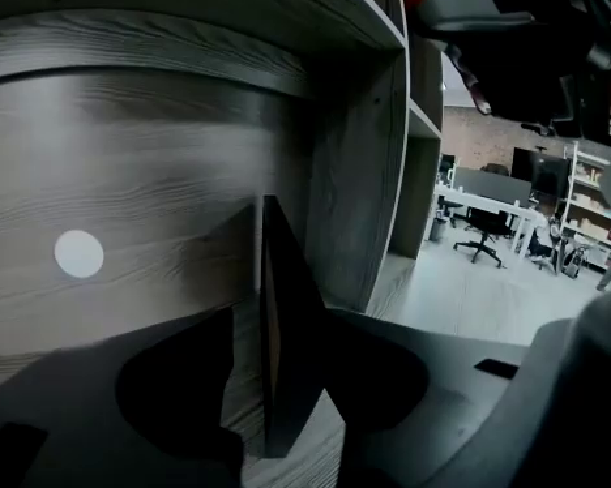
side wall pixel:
(x=355, y=198)
